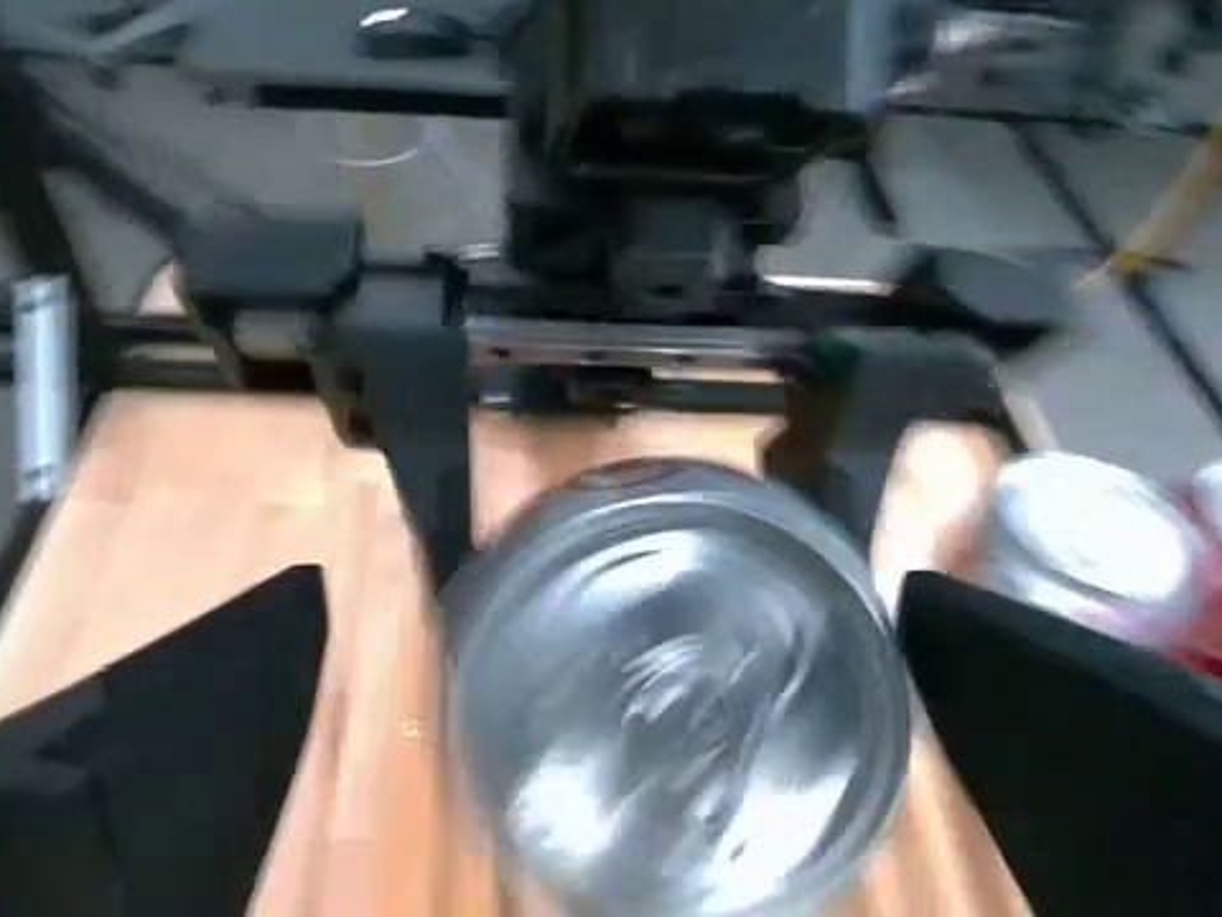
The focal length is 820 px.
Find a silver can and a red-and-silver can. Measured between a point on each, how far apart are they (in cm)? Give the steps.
Silver can: pixel (678, 678), depth ≈ 9.9 cm
Red-and-silver can: pixel (1090, 543), depth ≈ 25.3 cm
Gap in the image plane ≈ 15.1 cm
Depth gap = 25.3 - 9.9 = 15.4 cm
Total distance = sqrt(gap in the image plane^2 + depth gap^2) = sqrt(15.1^2 + 15.4^2) = 21.6 cm
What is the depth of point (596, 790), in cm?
9.8
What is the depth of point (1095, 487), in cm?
27.0
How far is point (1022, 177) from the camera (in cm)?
257.2
